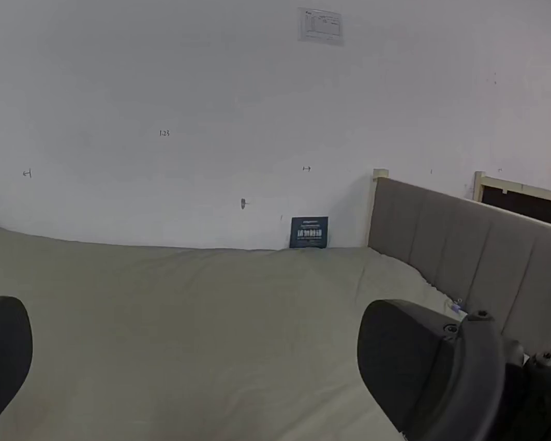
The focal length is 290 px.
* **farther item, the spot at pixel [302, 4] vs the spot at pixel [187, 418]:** The spot at pixel [302, 4].
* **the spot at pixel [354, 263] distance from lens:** 111.7 cm.
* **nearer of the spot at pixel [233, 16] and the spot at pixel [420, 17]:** The spot at pixel [233, 16].
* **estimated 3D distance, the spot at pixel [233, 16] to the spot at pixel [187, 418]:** 131.6 cm.
